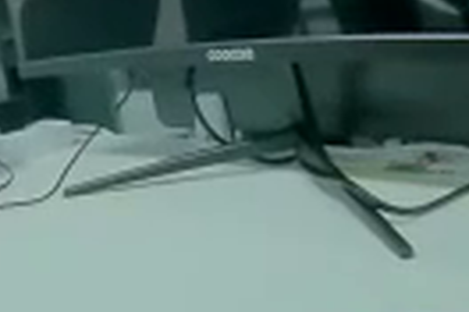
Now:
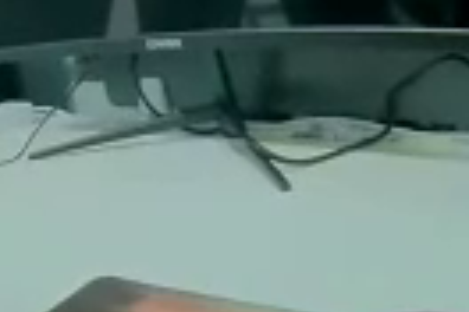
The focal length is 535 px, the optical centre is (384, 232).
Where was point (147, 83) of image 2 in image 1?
[204, 100]
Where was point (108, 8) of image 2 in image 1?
[155, 15]
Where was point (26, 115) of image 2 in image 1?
[64, 136]
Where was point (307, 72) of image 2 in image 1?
[395, 89]
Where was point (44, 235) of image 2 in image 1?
out of view
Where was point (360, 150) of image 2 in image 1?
out of view
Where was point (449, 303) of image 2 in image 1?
out of view
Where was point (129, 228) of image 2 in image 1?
out of view
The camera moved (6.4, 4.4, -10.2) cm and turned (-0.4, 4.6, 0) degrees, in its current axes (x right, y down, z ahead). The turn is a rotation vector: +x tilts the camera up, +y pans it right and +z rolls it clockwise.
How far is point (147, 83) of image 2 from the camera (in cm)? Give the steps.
Same point in image 1: (204, 100)
Lens distortion: too large to triangulate
Estimated depth ≈ 64.7 cm
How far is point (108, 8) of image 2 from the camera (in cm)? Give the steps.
Same point in image 1: (155, 15)
Lens distortion: too large to triangulate
Estimated depth ≈ 47.1 cm
